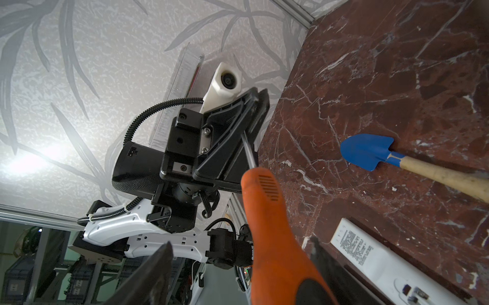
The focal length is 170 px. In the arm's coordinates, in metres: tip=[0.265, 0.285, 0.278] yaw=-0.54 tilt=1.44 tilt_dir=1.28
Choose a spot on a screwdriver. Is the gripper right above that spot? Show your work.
Screwdriver: at (267, 211)
Going straight down, the gripper lands at: (456, 297)
Gap right in the picture ≈ 0.033 m, after correcting for the viewing angle (in raw pixels, the point is left of the landing spot)
Gap up in the picture ≈ 0.006 m
Picture right, in the arm's axes = (cos(yaw), sin(yaw)) = (cos(-0.54), sin(-0.54)) = (0.858, -0.514)
Picture up, in the arm's axes = (-sin(yaw), cos(yaw)) = (0.514, 0.858)
Move = gap right × picture right + gap up × picture up = 0.033 × (0.858, -0.514) + 0.006 × (0.514, 0.858) = (0.031, -0.012) m
Goal = tip + move = (0.265, 0.285) + (0.031, -0.012) = (0.296, 0.273) m
Distance to move = √(0.031² + (-0.012)²) = 0.033 m
Lined up (within 0.02 m)? 0.033 ≥ 0.02, so no
